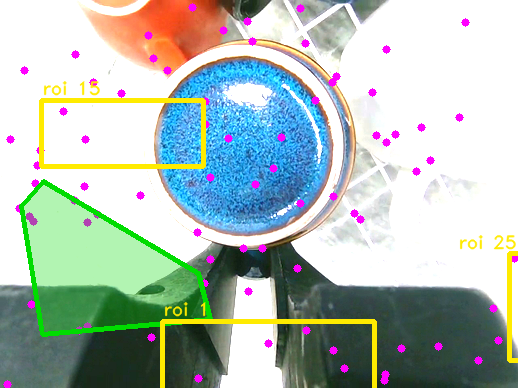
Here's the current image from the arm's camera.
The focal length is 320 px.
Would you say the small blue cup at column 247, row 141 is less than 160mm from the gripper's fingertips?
Yes.

